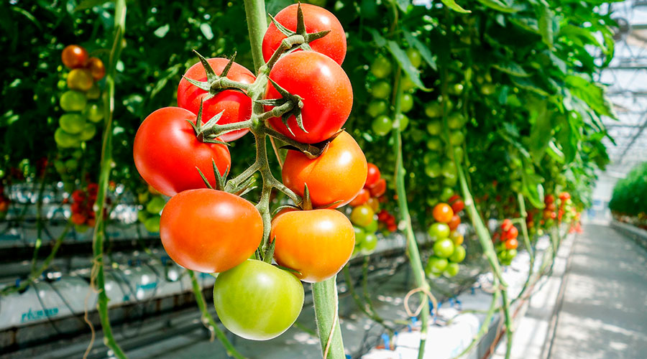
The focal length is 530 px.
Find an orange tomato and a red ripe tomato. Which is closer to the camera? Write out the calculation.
Orange tomato: at (313, 243), depth ≈ 33.4 cm
Red ripe tomato: at (210, 230), depth ≈ 29.9 cm
Depths: 29.9 < 33.4
Answer: red ripe tomato
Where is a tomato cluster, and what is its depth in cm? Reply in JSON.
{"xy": [303, 174], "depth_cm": 34.8}
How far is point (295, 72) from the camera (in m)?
0.31
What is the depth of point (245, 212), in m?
0.31
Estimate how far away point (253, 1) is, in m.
0.37
